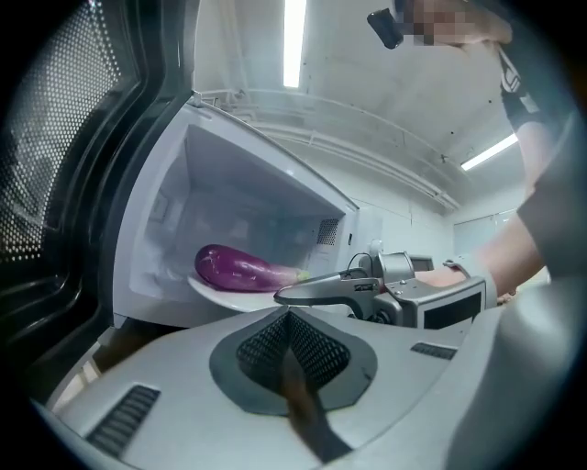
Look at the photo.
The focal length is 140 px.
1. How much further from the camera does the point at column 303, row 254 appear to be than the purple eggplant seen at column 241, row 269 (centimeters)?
17.0 cm
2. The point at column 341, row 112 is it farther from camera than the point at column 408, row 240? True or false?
false
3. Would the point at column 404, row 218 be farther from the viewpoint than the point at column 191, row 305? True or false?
true
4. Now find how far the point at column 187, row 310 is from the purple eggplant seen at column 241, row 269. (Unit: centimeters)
7.3 cm
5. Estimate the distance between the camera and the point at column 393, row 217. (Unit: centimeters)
233.7 cm
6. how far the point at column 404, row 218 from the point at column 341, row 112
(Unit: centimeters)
235.5 cm
